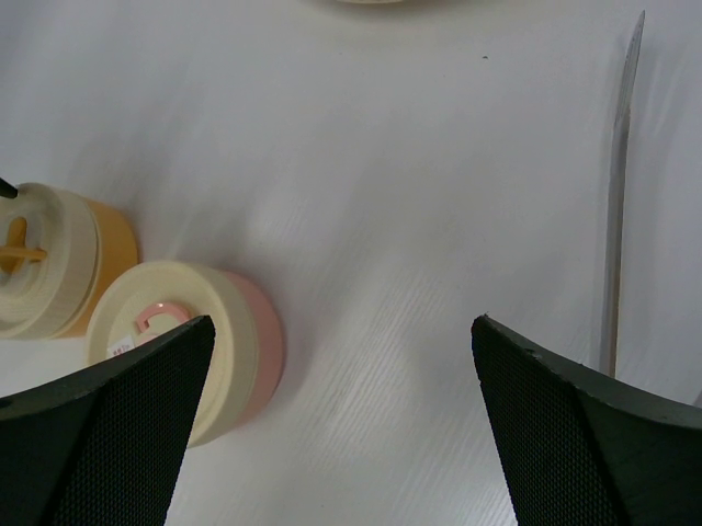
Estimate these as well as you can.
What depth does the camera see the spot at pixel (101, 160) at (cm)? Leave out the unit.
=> 38.0
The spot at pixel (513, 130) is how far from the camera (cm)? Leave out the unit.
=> 25.8
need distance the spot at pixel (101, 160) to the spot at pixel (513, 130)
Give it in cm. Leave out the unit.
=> 34.3
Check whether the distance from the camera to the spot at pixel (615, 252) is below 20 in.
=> Yes
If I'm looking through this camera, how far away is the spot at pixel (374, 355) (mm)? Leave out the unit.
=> 270
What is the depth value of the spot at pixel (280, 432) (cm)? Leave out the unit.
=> 28.6
